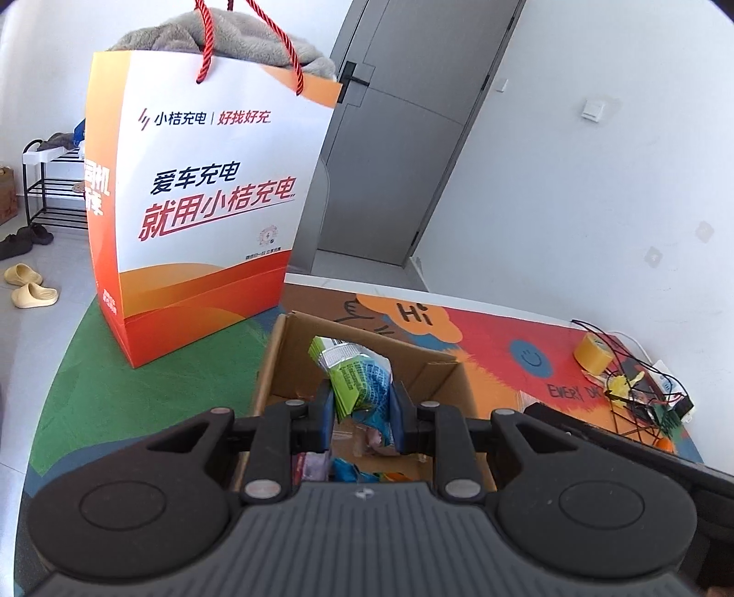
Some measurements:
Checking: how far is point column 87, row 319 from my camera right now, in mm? 277 mm
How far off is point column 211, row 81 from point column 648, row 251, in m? 1.11 m
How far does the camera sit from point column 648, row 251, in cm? 75 cm
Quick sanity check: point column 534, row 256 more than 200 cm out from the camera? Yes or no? no
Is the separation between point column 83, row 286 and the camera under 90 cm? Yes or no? no
